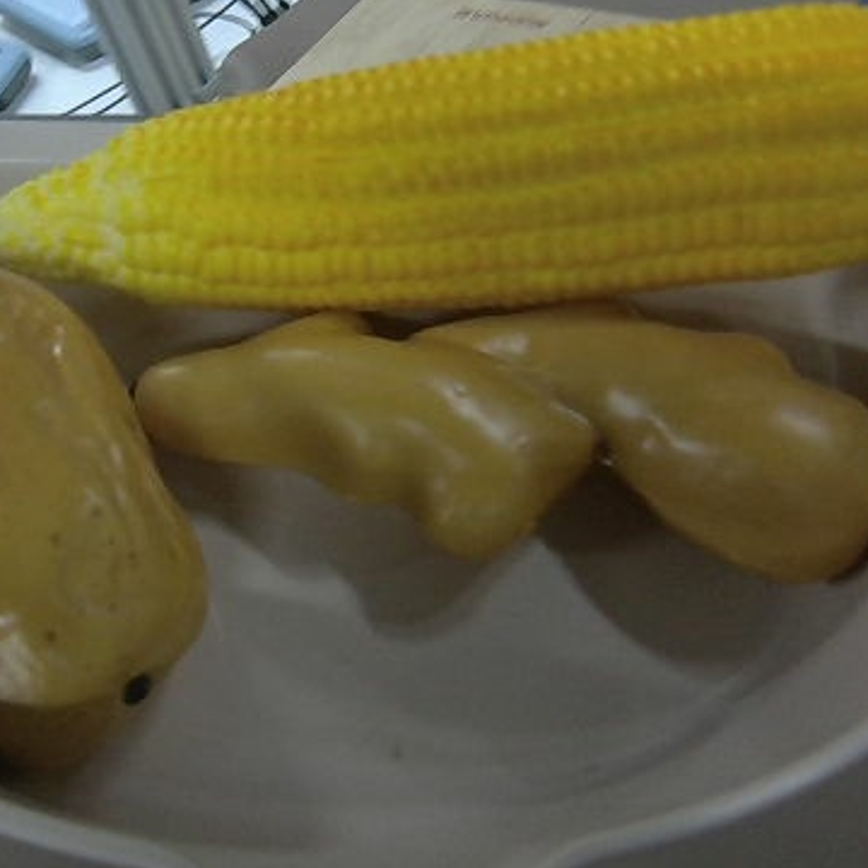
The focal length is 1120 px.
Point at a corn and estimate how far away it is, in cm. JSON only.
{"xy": [775, 141], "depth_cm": 18.3}
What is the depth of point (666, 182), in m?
0.187
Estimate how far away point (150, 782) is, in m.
0.189
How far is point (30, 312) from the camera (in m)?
0.194
